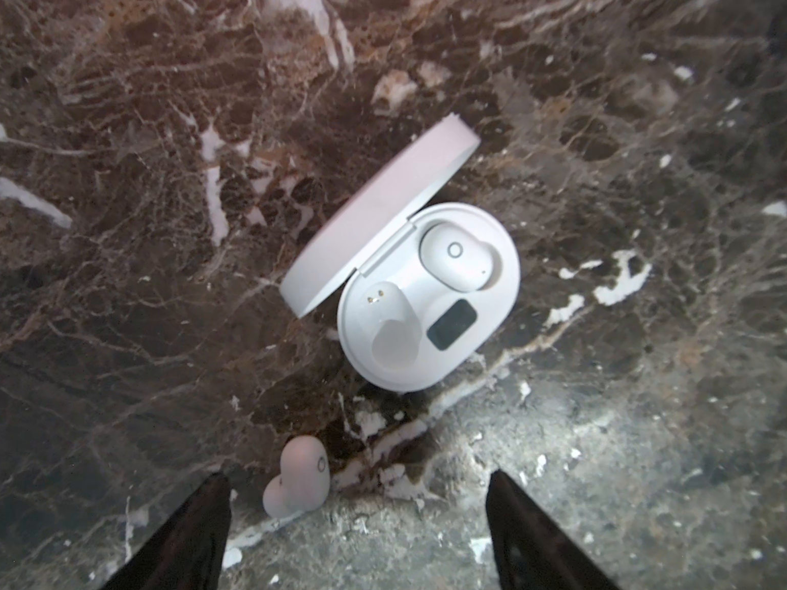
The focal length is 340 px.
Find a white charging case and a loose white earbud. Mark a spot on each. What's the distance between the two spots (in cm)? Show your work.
White charging case: at (425, 339), depth: about 10.2 cm
Loose white earbud: at (299, 484), depth: about 10.8 cm
Gap in the image plane: about 5.8 cm
Depth gap = 10.8 - 10.2 = 0.6 cm
Distance = sqrt(gap in the image plane^2 + depth gap^2) = sqrt(5.8^2 + 0.6^2) = 5.8 cm
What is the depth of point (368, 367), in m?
0.104
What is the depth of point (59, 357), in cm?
12.4
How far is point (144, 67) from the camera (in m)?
0.123
